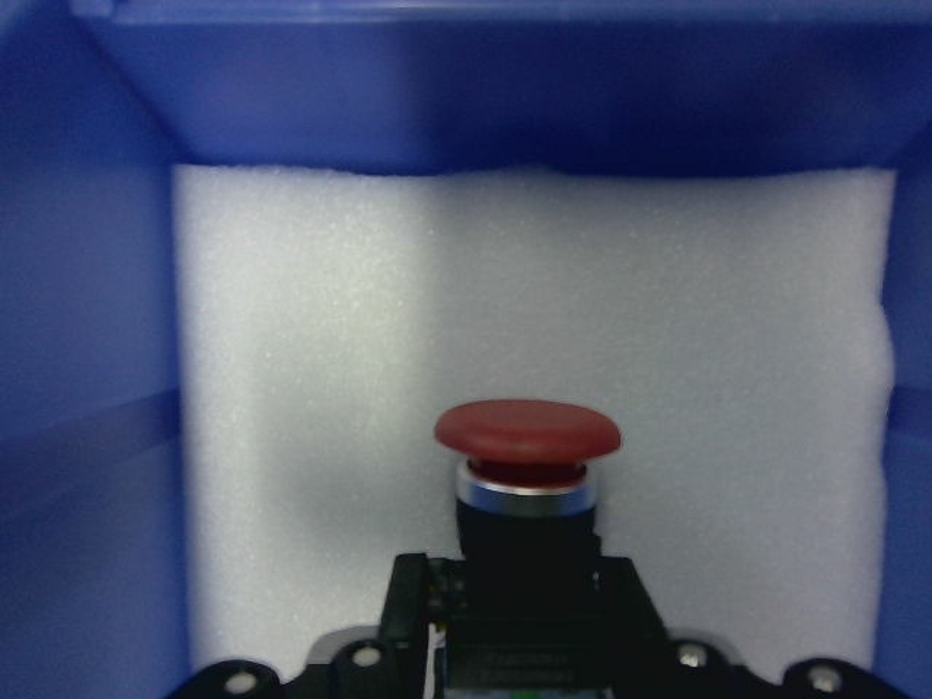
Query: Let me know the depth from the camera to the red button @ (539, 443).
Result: roughly 13.9cm
